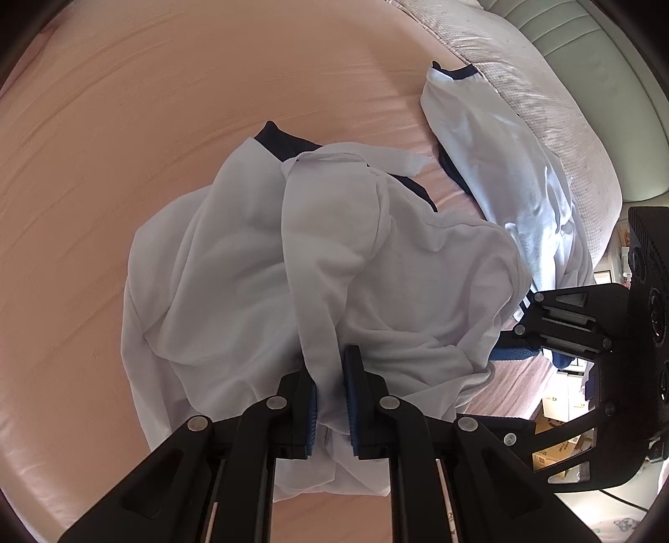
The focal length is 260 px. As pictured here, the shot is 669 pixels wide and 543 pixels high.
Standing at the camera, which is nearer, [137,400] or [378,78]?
[137,400]

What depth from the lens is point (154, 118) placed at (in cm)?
14.4

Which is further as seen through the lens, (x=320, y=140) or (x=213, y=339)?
(x=320, y=140)

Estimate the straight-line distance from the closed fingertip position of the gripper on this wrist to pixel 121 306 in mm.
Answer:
140

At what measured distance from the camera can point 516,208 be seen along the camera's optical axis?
0.200m

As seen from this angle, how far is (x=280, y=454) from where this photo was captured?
64mm

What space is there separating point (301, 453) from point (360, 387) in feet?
0.099

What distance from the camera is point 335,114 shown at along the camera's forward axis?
18.6 cm

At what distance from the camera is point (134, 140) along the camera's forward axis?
0.139m

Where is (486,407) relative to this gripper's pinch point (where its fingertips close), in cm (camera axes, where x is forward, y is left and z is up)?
(7.4, -16.0, -9.2)

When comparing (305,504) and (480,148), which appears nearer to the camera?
(305,504)

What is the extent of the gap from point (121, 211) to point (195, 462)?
17.3cm

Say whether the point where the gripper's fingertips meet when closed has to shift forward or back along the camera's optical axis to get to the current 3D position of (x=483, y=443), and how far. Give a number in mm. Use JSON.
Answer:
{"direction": "back", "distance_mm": 79}

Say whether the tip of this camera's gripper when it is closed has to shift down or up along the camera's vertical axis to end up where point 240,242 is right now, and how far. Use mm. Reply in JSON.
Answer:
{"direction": "up", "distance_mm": 55}

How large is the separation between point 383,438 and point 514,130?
0.970 ft

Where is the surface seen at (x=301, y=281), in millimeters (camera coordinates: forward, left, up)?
(100, 11, 1)

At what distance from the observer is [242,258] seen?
12.3 centimetres

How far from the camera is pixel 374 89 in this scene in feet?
0.658

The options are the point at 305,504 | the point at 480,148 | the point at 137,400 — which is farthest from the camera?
the point at 480,148

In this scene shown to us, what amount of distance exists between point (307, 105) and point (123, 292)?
0.658 ft

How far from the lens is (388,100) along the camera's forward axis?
0.668 ft

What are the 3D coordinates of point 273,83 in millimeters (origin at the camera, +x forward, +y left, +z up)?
(173, 49, 175)

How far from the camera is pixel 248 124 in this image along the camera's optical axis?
16.5cm

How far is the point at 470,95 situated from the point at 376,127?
5.11 inches

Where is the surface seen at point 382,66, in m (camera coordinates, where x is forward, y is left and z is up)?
(0.210, -0.059, 0.243)

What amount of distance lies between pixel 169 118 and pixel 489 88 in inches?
13.44

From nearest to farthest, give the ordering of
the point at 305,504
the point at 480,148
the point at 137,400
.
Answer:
the point at 137,400, the point at 305,504, the point at 480,148
